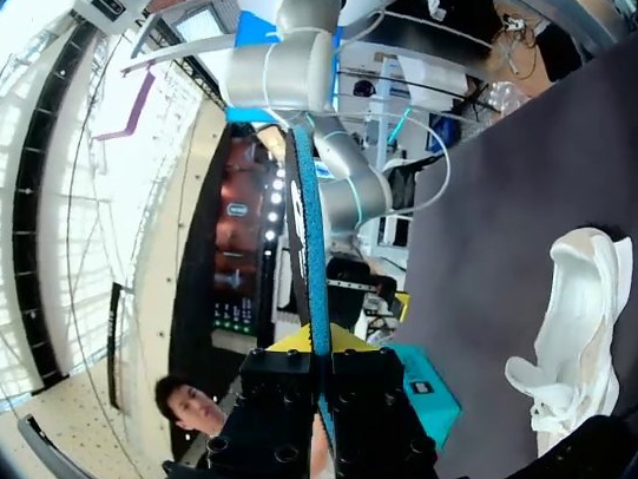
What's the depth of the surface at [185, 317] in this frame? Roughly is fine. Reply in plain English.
The distance between the lens and the surface at [185, 317] is 5.5 metres.
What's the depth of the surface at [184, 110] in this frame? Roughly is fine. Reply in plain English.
The distance between the lens and the surface at [184, 110] is 4.4 metres.
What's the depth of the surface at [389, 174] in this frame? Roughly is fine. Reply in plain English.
The distance between the lens and the surface at [389, 174] is 1.6 metres.
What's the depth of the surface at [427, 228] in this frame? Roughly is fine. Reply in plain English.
The distance between the lens and the surface at [427, 228] is 0.8 metres.
